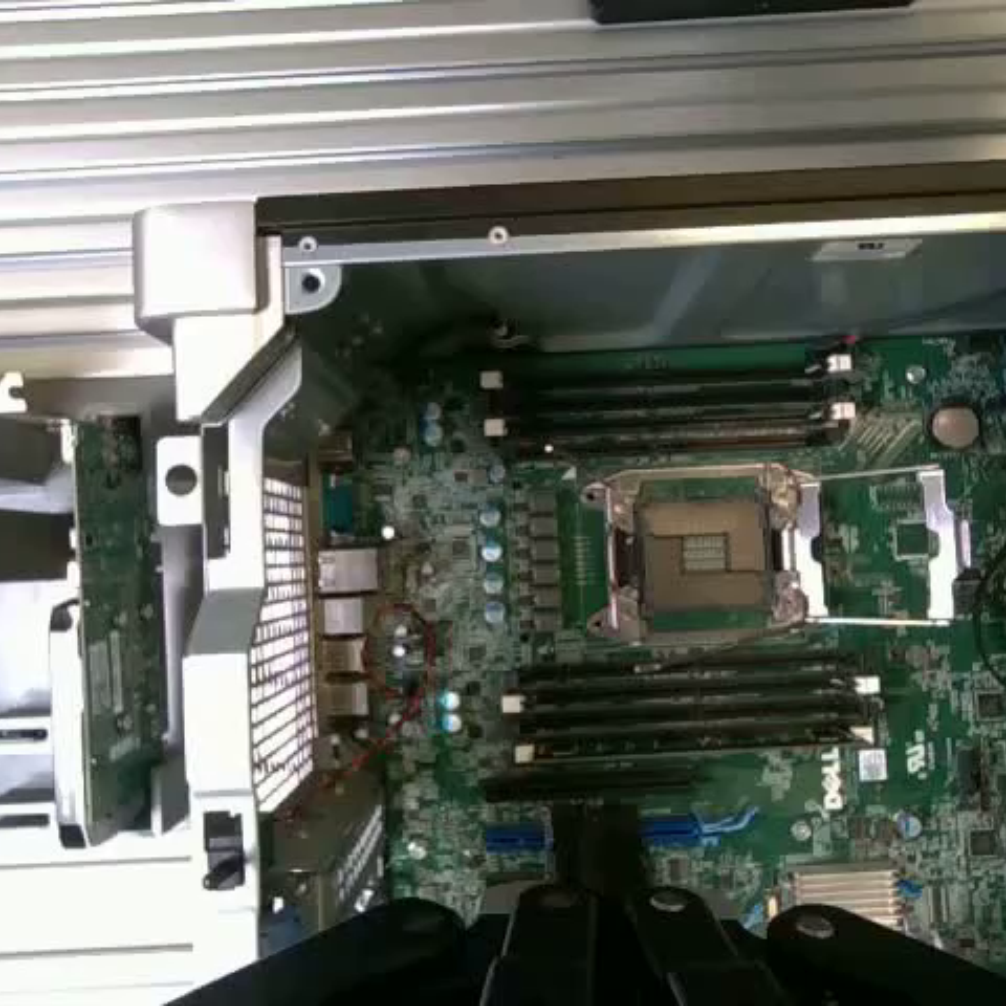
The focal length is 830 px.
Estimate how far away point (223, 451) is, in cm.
22.7
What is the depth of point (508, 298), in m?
0.272
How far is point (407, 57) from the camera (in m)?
0.394
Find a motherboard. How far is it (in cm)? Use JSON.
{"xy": [680, 581], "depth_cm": 35.7}
